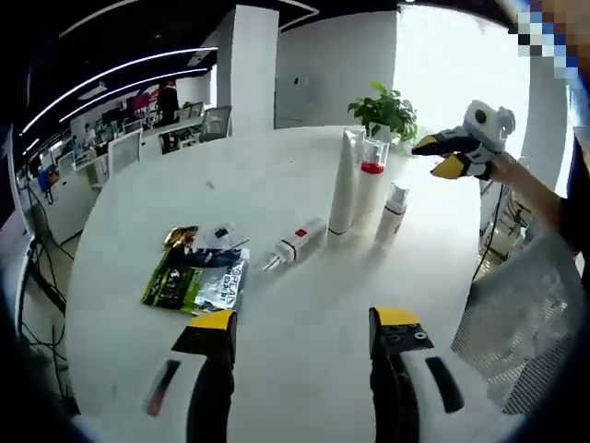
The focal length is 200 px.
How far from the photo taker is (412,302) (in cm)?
22.1

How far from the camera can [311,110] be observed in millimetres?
2918

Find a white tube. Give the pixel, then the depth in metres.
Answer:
(347,180), 0.234 metres

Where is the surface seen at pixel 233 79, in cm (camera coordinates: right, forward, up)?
(-89.6, 205.5, 195.4)

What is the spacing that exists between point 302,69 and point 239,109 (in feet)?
4.625

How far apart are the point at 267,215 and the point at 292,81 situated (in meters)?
3.567

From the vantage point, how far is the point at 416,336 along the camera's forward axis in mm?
69

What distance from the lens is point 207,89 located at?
410.8 cm

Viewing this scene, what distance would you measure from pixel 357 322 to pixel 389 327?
5.55 inches

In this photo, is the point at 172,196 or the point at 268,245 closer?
the point at 268,245

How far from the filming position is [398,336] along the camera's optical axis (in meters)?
0.073

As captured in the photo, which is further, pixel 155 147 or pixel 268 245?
pixel 155 147

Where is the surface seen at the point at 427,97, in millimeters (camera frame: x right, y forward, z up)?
(1531, 1575, 1474)

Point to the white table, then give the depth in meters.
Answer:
(304, 185), 0.484 meters

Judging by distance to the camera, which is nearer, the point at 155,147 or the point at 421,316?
the point at 421,316

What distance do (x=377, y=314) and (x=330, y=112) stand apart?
3167mm

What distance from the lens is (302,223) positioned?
0.356 meters

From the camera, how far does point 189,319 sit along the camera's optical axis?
7.58 inches

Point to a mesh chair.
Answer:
(516,314)

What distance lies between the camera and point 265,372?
154 millimetres

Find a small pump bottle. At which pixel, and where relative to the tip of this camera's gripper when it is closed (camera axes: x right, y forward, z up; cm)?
[395, 210], offset (13.7, 12.4, 6.5)

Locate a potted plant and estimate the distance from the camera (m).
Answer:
(387, 111), 0.783 m
